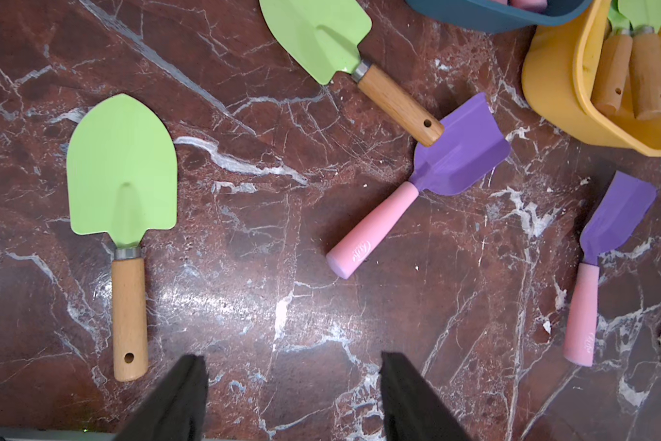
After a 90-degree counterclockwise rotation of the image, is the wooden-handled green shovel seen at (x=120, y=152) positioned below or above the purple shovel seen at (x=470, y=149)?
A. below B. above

A. below

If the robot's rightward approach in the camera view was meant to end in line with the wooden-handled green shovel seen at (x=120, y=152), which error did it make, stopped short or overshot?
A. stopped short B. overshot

B. overshot

